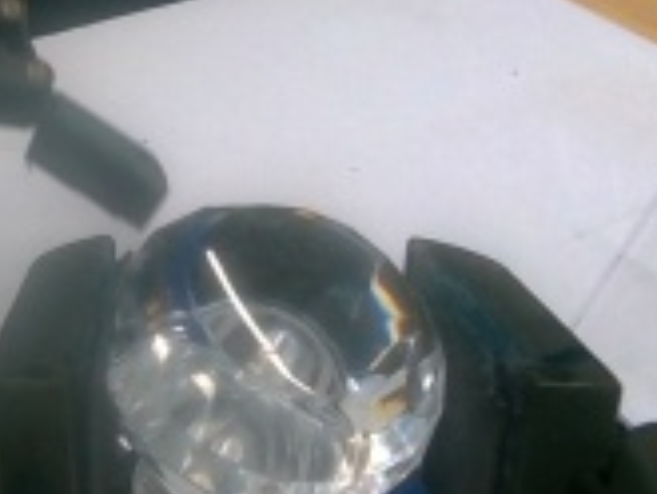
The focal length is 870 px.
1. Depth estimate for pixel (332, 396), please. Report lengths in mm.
Looks like 85 mm.
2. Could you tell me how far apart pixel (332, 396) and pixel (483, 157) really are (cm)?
Best guess: 32.4 cm.
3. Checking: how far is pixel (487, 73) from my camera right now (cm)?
Its depth is about 45.6 cm.
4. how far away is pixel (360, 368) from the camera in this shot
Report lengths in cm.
Depth: 8.8 cm.
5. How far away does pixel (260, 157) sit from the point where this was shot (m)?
Around 0.389 m.
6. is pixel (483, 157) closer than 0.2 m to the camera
No.
